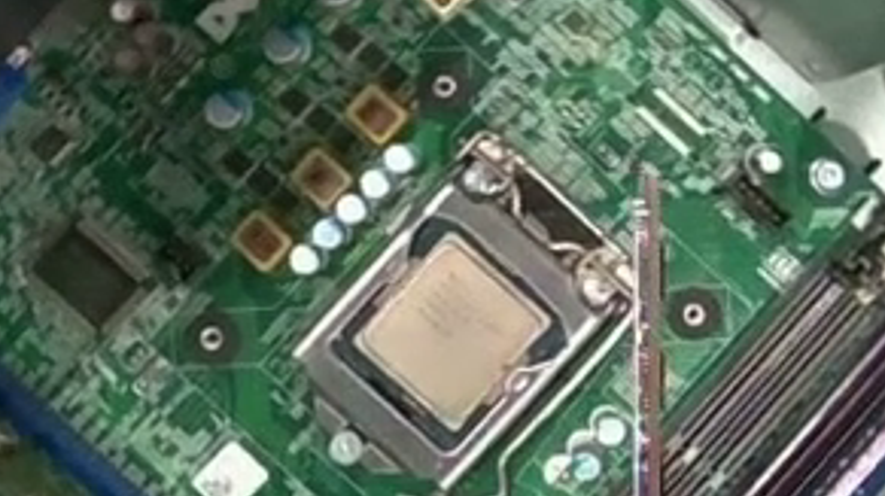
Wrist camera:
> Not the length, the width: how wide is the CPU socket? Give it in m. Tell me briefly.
I'd estimate 0.067 meters.
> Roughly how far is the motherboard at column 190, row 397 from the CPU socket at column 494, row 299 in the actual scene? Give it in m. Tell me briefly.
~0.070 meters
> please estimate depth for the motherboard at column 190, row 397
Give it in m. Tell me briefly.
0.262 meters.
